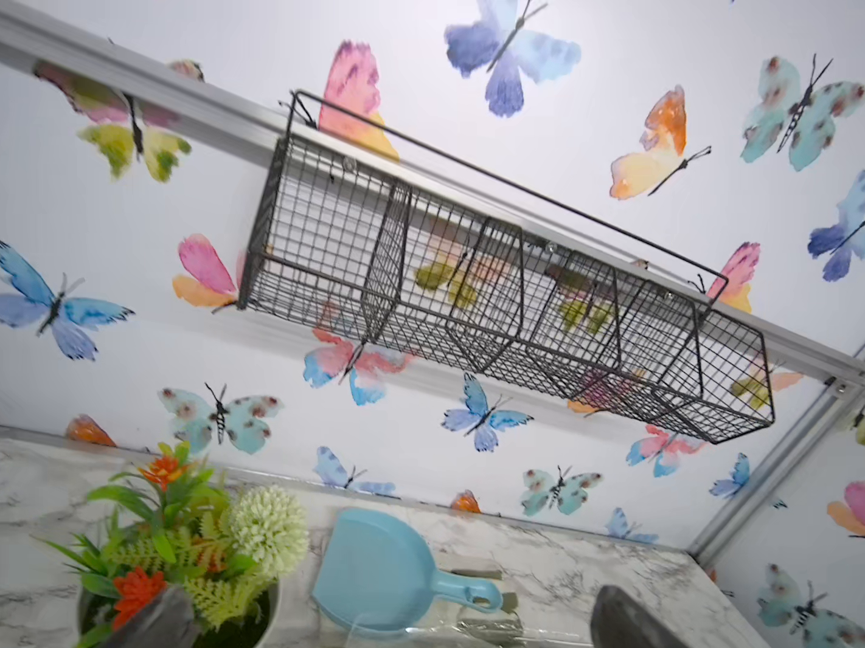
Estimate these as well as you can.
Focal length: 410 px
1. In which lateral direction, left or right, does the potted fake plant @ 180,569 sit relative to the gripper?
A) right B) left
B
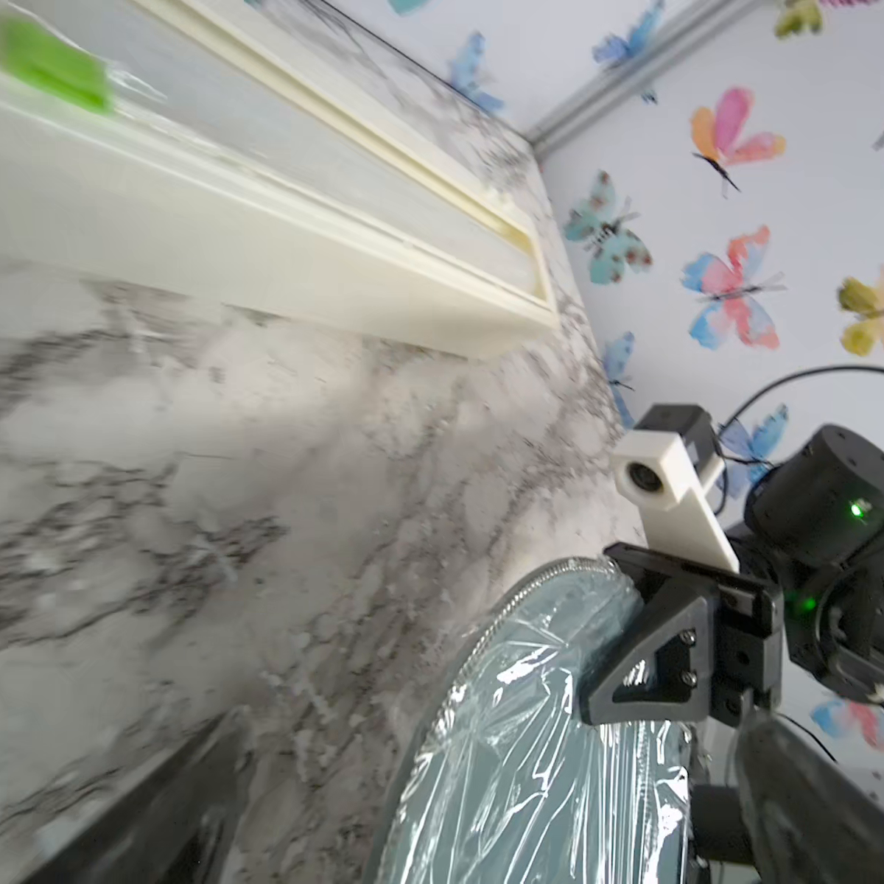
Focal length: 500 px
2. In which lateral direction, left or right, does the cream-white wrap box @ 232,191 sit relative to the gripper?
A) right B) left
B
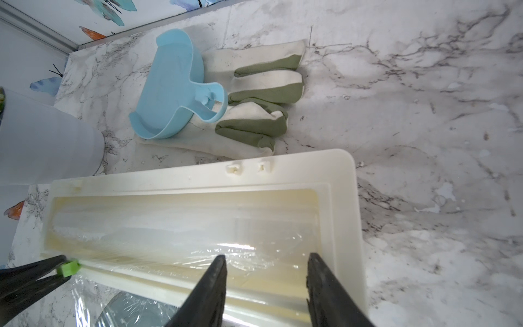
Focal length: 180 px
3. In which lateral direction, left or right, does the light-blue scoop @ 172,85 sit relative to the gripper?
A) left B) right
A
